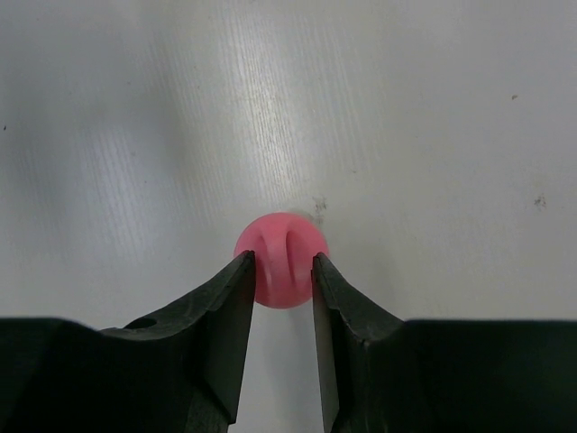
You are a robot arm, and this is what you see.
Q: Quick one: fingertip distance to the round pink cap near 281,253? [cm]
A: 1.2 cm
